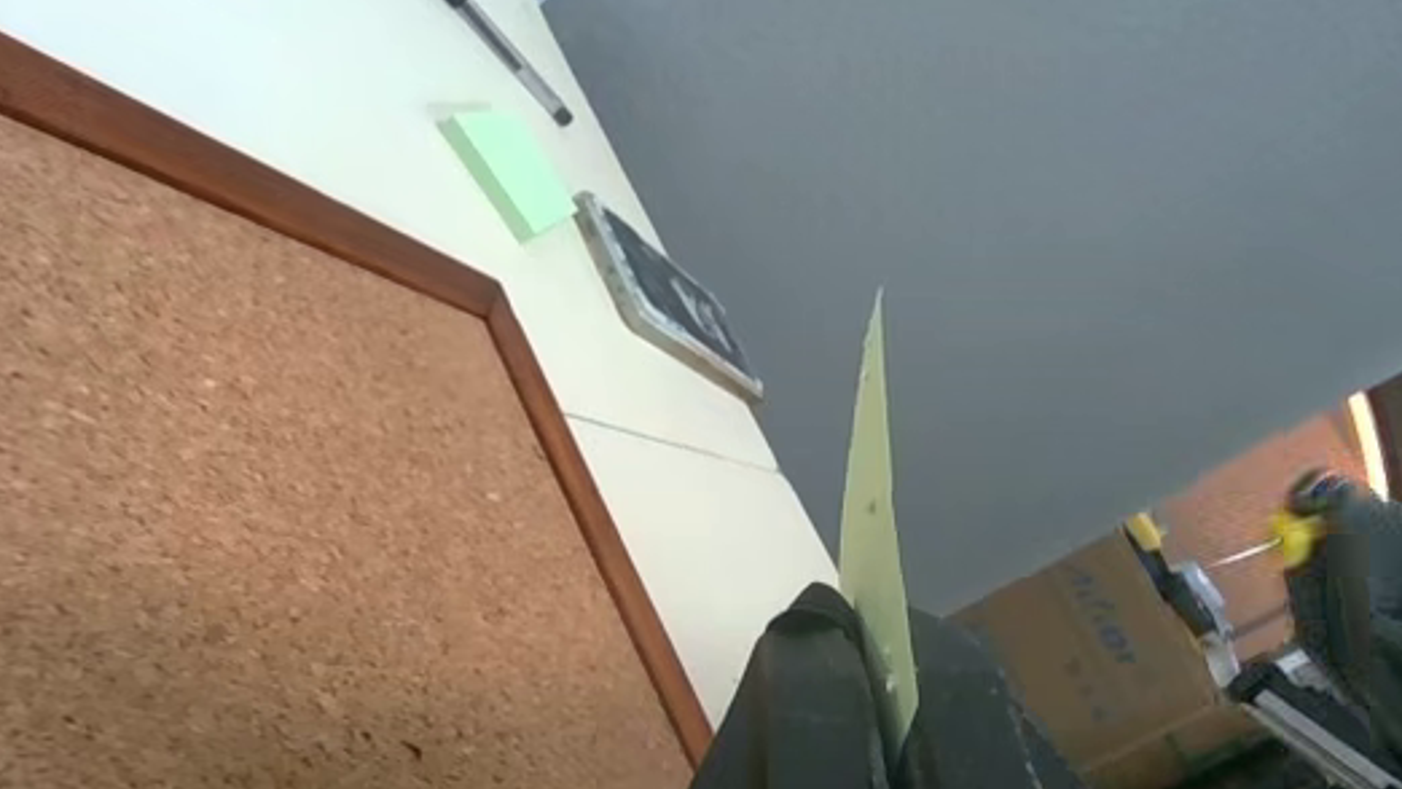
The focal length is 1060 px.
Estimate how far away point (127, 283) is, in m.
0.180
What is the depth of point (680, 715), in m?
0.285
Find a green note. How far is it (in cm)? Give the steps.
Position in the image: (495, 146)
Opposite edges: (473, 110), (549, 224)
Size in the image = sqrt((549 - 473)^2 + (224 - 110)^2) = 137 px
Real size ≈ 5.4 cm
Depth = focal length * real size / size in the image = 1060 * 5.4 / 137 = 41.8 cm
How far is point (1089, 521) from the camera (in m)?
0.745
